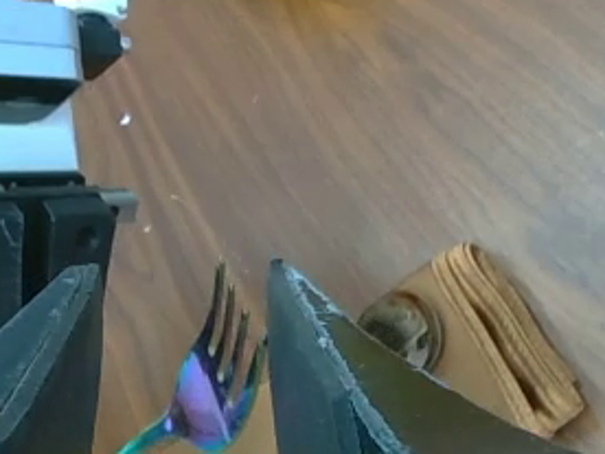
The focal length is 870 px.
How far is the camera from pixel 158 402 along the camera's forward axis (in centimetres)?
47.8

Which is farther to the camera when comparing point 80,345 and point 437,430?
point 80,345

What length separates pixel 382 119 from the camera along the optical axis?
45.4cm

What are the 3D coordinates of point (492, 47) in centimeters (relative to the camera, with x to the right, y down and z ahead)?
(9.1, -8.8, 43.1)

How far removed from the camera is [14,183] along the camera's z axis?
0.264 meters

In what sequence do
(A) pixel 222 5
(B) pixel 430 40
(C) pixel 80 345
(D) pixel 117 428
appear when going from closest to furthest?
1. (C) pixel 80 345
2. (B) pixel 430 40
3. (D) pixel 117 428
4. (A) pixel 222 5

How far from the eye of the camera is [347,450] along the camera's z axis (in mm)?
78

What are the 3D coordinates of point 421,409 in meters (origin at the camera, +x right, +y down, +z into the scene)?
(0.011, 0.017, 0.087)

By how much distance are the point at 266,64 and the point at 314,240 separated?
12.1 centimetres

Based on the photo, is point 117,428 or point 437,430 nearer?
point 437,430

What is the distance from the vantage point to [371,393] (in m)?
0.090

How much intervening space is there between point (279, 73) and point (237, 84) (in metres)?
0.030

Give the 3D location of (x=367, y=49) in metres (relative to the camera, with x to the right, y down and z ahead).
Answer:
(0.034, -0.097, 0.474)

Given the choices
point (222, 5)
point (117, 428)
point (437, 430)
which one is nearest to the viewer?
point (437, 430)

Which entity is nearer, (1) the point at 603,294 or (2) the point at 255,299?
(1) the point at 603,294

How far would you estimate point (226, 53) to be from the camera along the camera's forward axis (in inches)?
21.01

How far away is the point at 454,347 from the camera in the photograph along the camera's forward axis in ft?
1.237

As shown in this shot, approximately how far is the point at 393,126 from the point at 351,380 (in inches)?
14.29

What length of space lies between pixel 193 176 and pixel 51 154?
24.6 centimetres

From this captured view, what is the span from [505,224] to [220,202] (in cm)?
16.9

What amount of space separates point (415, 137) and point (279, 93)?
0.319 feet

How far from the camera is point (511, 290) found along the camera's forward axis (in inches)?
14.98

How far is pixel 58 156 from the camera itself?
0.272 metres
